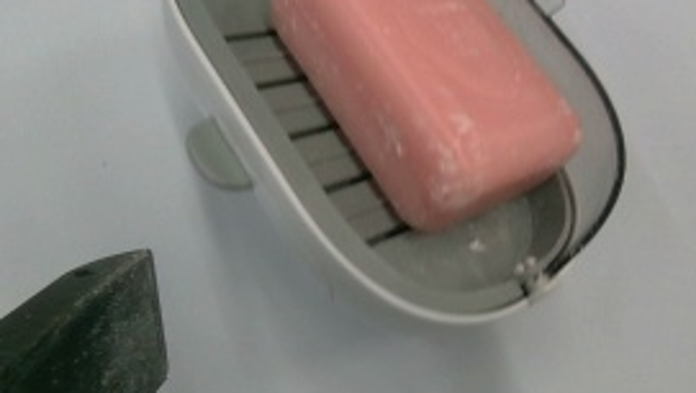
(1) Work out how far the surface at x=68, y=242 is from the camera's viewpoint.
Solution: roughly 18.1 cm
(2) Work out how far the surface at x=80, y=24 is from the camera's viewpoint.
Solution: roughly 21.1 cm
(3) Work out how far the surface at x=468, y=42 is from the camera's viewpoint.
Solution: roughly 13.7 cm
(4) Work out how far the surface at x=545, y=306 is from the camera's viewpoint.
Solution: roughly 16.8 cm
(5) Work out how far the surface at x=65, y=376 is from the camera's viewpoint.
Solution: roughly 7.0 cm
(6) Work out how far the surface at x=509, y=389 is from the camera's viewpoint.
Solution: roughly 16.0 cm
